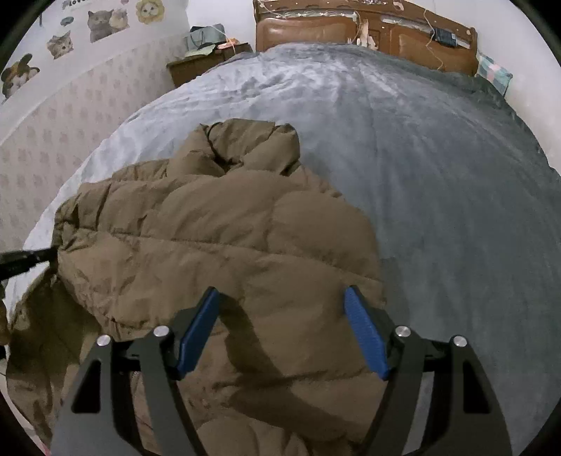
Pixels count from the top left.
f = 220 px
Could you work out the distance between the grey plush blanket at (420, 175) and the spot at pixel (382, 105)? Tell me briefly.
=> Just about 0.308 metres.
How far is the grey plush blanket at (420, 175) from me, looking through this camera? Answer in a sentence.
=> That's 0.300 metres.
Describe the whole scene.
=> A rumpled brown cloth lies in the foreground on a bed with a grey-blue cover. Black gripper fingers with blue tips reach in from the bottom, and another dark gripper part shows at the left edge. A brown headboard with a few items on it stands at the back, and animal face decorations are on the wall at the upper left.
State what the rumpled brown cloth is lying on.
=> The brown cloth is lying on the bed with the grey-blue cover.
Report the depth value at the spot at pixel (408, 340). Answer in a sentence.
=> I'd say 0.065 metres.
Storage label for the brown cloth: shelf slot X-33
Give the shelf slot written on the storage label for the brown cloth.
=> X-33
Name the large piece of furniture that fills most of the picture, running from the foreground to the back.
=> A bed
